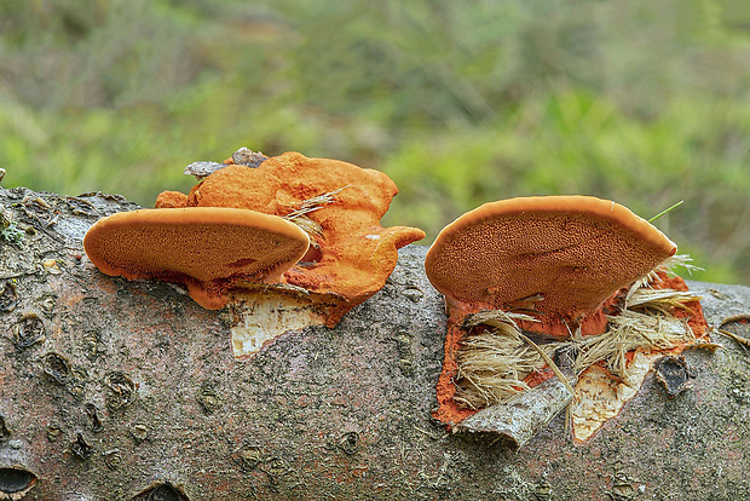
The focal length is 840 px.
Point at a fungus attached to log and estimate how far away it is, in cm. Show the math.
Location: (252, 274)
Opposite edges: (90, 254), (423, 232)
Size in pixels = sqrt((423 - 90)^2 + (254 - 232)^2) = 334 px
Real size: about 9.2 cm
Distance = focal length * real size / size in pixels = 840 * 9.2 / 334 = 23.1 cm
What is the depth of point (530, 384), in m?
0.236
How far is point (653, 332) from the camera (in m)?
0.246
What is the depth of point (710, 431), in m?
0.243
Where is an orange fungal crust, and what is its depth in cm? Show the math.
Location: (195, 248)
Opposite edges: (84, 246), (306, 251)
Size in pixels = sqrt((306 - 84)^2 + (251 - 246)^2) = 222 px
Real size: about 5.5 cm
Distance = focal length * real size / size in pixels = 840 * 5.5 / 222 = 20.8 cm
